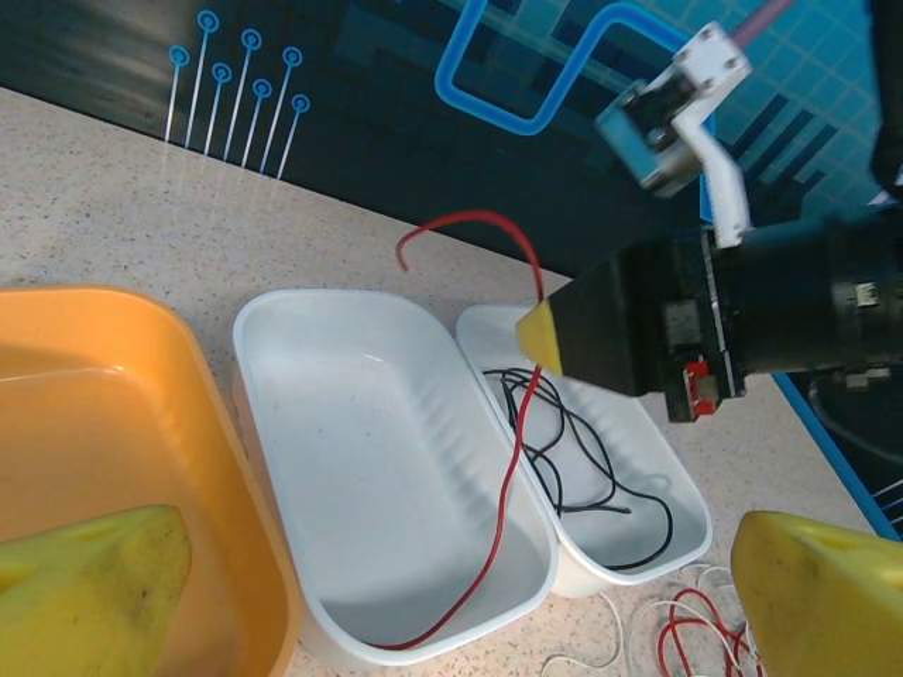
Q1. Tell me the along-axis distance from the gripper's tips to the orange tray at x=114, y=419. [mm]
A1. 198

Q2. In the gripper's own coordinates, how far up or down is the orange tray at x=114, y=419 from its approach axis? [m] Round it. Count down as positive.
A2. 0.12

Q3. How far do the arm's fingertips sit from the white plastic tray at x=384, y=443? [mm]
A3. 322

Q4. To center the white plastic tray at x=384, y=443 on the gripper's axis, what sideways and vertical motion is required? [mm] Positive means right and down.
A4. [-56, 182]

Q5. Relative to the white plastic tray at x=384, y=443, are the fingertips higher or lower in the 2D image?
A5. lower

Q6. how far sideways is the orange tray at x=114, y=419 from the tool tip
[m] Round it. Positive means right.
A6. -0.21

